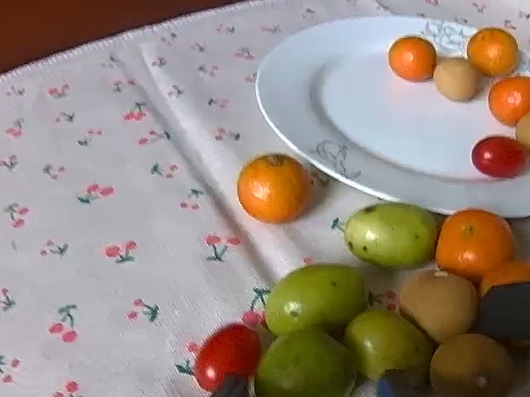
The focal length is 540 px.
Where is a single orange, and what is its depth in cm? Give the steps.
Location: (274, 188)
Edges: (236, 189), (313, 189)
Size in pixels = 313 - 236 = 77 px
Actual size ~ 3.3 cm
Distance from the camera = focal length * actual size / size in pixels = 540 * 3.3 / 77 = 23.1 cm
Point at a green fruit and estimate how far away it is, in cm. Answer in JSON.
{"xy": [304, 377], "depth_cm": 15.6}
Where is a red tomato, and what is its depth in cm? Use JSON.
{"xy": [229, 355], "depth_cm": 17.1}
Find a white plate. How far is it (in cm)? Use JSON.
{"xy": [288, 97], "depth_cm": 28.0}
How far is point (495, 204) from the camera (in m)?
0.230
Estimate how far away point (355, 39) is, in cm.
33.6
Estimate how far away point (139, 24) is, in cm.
35.0
